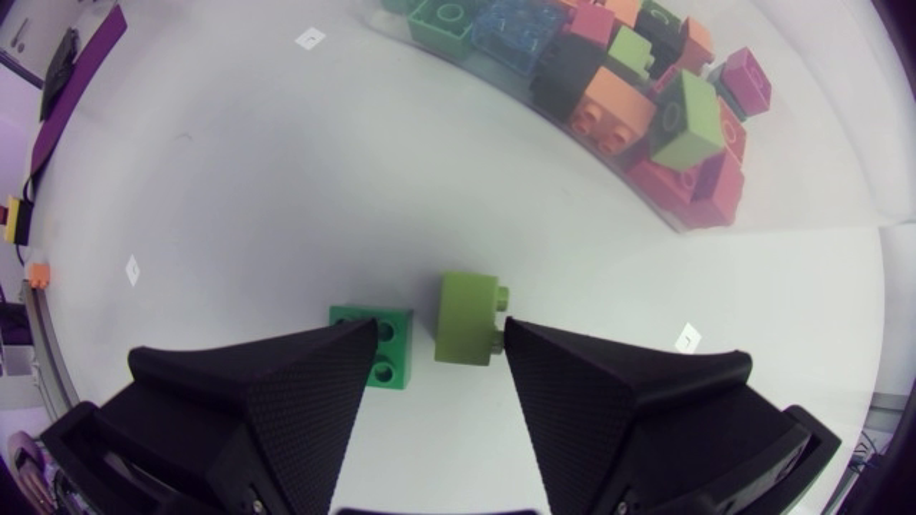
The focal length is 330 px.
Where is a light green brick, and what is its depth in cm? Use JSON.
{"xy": [468, 318], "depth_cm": 11.2}
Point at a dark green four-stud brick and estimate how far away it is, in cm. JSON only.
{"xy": [397, 354], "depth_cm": 11.6}
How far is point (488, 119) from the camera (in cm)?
15.0
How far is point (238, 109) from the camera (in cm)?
15.8
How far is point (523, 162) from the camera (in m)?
0.147
